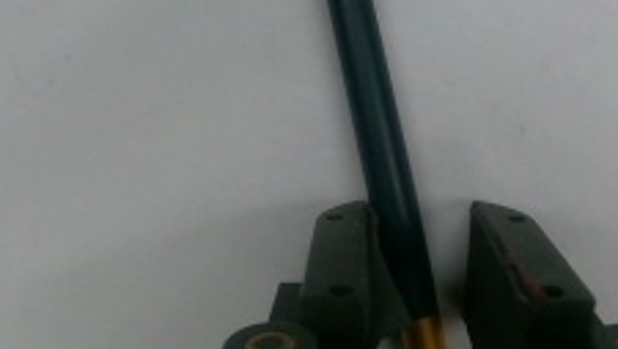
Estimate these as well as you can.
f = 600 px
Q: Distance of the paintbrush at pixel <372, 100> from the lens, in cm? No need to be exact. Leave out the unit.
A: 10
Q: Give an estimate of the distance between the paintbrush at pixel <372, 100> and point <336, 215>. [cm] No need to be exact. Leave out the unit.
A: 2
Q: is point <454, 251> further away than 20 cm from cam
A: No.
